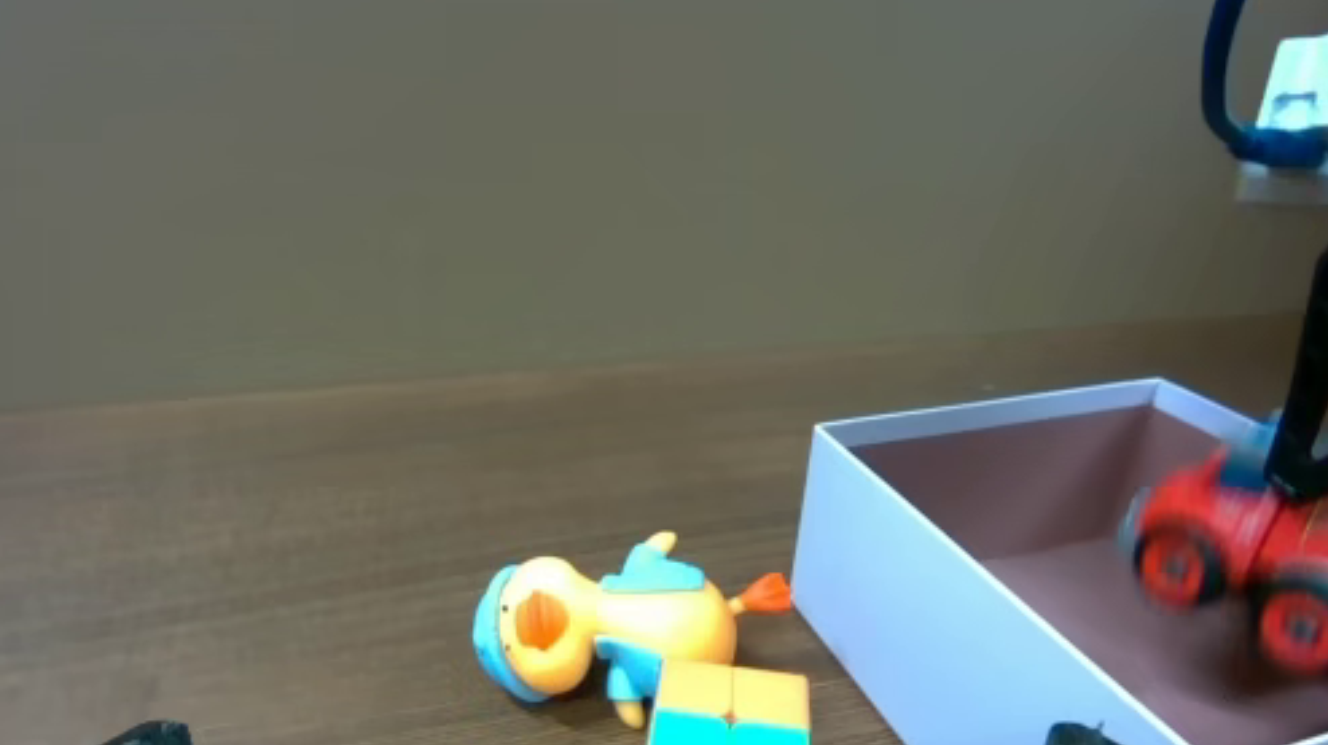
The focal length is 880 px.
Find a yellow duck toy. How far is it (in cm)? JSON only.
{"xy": [638, 617], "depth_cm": 32.7}
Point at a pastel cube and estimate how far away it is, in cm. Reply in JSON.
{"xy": [770, 695], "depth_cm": 28.4}
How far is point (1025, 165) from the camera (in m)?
0.660
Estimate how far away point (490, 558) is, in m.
0.430
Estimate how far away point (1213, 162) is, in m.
0.702
